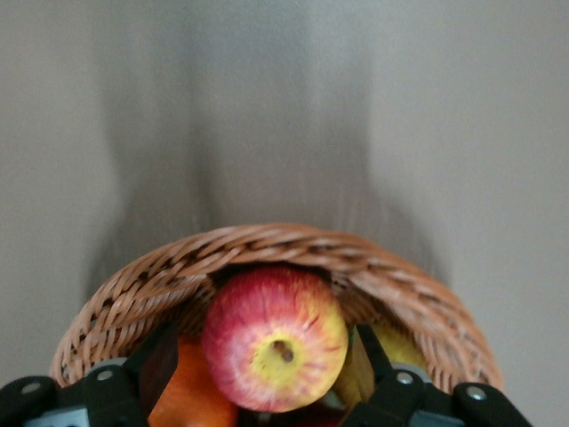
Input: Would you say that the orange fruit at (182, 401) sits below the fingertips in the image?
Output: Yes
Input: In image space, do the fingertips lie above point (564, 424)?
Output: Yes
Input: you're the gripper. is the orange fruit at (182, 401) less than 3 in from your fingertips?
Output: Yes
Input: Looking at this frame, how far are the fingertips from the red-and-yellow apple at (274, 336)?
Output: 0.016 m
